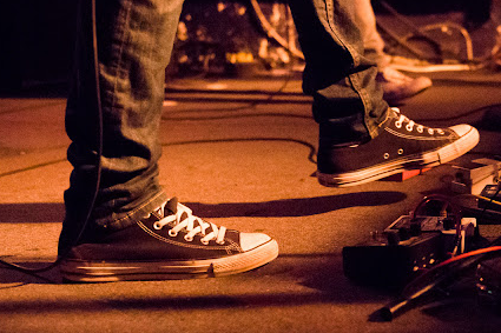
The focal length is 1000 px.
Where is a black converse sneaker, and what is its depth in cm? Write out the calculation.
Position in the image: (166, 250)
Endpoints: (65, 257), (275, 242)
Size in pixels = sqrt((275 - 65)^2 + (257 - 242)^2) = 211 px
Actual size: about 28.5 cm
Depth = focal length * actual size / size in pixels = 1000 * 28.5 / 211 = 135.1 cm
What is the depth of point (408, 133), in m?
1.694
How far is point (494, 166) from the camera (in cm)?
170.9
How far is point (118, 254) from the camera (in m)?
1.348
